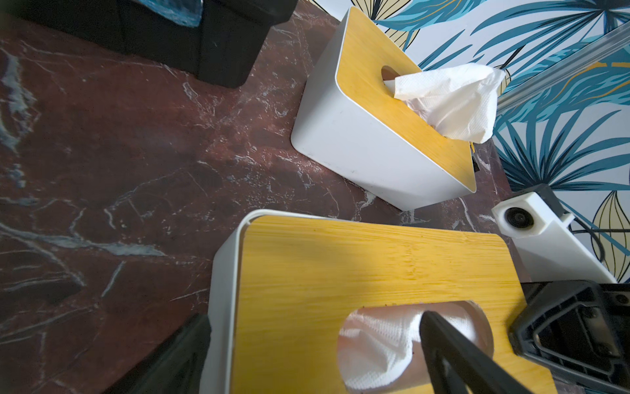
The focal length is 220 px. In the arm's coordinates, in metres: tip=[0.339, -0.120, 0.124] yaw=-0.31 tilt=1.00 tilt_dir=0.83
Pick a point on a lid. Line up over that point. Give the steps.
Lid: at (340, 259)
Going straight down, the gripper lands at: (301, 319)
Offset right in the picture: about 0.022 m
Offset up in the picture: about 0.027 m
Picture right, in the arm's axes = (cos(yaw), sin(yaw)) = (cos(-0.31), sin(-0.31)) = (0.952, -0.305)
Picture up, in the arm's axes = (-sin(yaw), cos(yaw)) = (0.305, 0.952)
Move = offset right * picture right + offset up * picture up = 0.022 * (0.952, -0.305) + 0.027 * (0.305, 0.952) = (0.029, 0.019) m
Target = tip + move = (0.339, -0.120) + (0.029, 0.019) = (0.368, -0.101) m
Length of the move = sqrt(0.029^2 + 0.019^2) = 0.035 m
Lined up before moving (within 0.02 m)? 0.035 >= 0.02, so no
